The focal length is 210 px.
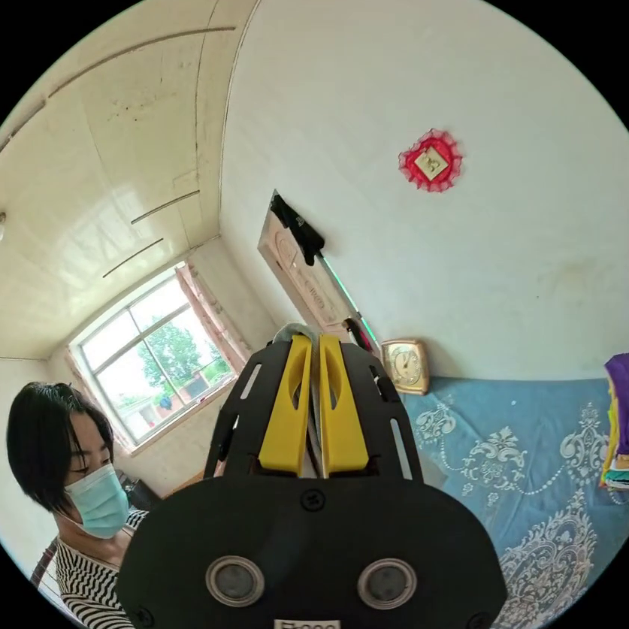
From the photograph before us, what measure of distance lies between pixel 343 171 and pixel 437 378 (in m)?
1.34

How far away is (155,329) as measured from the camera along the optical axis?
9.280 ft

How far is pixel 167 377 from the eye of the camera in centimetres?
270.3

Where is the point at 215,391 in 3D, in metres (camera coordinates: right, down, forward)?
(-1.500, 1.120, 2.819)

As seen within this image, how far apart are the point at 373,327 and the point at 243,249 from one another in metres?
2.15

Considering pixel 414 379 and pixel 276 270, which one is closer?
pixel 414 379

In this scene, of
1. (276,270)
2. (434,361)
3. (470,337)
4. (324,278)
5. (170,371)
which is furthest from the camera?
(170,371)

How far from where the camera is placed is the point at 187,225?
2609mm

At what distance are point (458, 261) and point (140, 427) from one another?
421.6 centimetres

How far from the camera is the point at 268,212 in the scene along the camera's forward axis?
6.060ft

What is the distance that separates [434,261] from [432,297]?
0.612ft

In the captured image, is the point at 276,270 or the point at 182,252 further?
the point at 182,252

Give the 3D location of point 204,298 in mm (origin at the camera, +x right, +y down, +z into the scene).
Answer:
(-1629, -261, 2878)

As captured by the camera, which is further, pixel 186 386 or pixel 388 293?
pixel 186 386

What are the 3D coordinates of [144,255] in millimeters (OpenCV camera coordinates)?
(-2495, -935, 2478)

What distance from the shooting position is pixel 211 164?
1931mm

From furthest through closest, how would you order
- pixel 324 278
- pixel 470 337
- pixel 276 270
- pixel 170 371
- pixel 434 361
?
pixel 170 371 → pixel 276 270 → pixel 324 278 → pixel 434 361 → pixel 470 337

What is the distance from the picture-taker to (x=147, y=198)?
169.5 cm

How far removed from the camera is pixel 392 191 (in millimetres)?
877

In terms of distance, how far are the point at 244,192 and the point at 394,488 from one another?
2.51 meters

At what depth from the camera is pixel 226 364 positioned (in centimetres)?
299.2

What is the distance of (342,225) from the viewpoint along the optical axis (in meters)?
1.25

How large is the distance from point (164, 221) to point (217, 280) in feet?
3.95
